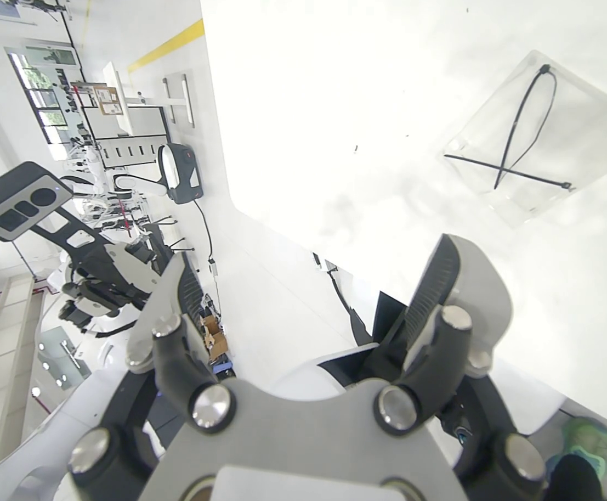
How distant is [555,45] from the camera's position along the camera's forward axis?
0.17 m

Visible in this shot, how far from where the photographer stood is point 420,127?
25.8cm

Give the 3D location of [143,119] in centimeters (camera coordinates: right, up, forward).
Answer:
(-184.7, 151.9, 276.0)

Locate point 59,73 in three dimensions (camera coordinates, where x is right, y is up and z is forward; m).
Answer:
(-4.756, 3.463, 4.629)

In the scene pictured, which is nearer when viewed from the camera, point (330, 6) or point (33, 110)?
point (330, 6)

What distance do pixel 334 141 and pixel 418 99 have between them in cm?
13.3

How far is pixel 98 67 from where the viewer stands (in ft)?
14.36

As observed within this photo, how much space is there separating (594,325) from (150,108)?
3.70 meters

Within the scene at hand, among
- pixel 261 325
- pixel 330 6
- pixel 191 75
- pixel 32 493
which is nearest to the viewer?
pixel 330 6

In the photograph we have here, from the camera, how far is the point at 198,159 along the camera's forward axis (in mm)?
2719

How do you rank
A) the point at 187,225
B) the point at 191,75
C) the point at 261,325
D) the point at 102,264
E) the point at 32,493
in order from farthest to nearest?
the point at 187,225, the point at 261,325, the point at 191,75, the point at 32,493, the point at 102,264

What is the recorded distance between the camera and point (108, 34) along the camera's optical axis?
355.8 cm

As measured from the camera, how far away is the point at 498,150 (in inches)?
8.46

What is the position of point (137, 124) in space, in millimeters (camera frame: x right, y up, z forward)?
(-1893, 1451, 2733)

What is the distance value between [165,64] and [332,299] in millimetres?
2961

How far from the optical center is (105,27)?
141.08 inches

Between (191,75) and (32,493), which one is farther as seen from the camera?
(191,75)

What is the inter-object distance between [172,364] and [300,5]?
452 mm

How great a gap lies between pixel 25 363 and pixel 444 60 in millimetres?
7823

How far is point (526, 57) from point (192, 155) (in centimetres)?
302.8

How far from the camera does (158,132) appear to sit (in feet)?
9.49

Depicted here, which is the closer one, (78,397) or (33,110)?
(78,397)

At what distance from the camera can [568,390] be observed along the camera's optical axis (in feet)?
0.79
